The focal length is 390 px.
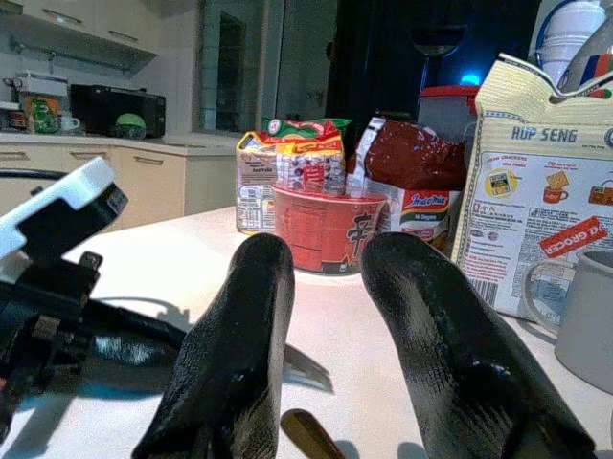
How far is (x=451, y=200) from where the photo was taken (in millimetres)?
446

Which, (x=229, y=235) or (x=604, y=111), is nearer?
(x=604, y=111)

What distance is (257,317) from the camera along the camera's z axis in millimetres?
63

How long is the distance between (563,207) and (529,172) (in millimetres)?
39

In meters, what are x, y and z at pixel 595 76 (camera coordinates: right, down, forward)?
(0.263, -0.132, 0.349)

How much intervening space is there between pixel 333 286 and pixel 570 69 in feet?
1.02

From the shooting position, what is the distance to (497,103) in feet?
1.11

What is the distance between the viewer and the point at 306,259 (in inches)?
15.99

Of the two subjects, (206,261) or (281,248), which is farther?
(206,261)

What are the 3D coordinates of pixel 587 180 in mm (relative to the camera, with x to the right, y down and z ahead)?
(219, -33, 299)

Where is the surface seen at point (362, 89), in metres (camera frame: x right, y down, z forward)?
(0.088, -0.205, 0.593)

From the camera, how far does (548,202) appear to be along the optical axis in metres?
0.32

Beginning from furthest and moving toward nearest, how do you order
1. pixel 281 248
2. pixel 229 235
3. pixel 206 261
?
pixel 229 235 > pixel 206 261 > pixel 281 248

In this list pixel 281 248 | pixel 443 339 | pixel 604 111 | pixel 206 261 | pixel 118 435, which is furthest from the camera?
pixel 206 261

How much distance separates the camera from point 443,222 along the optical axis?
17.71 inches

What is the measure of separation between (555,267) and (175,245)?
0.39 m

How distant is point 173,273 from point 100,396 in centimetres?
18.3

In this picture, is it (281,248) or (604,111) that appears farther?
(604,111)

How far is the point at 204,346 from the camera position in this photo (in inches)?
2.37

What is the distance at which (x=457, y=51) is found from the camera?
21.65 inches

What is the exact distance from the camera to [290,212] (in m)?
0.40

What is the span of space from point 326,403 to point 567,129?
27.3 centimetres

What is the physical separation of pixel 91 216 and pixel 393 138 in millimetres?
377
